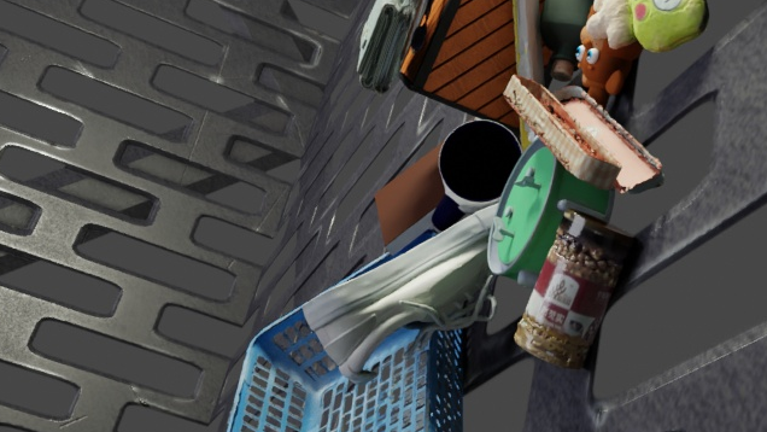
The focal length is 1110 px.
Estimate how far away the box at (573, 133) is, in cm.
87.9
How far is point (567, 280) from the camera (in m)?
0.791
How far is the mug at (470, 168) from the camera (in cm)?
107.1
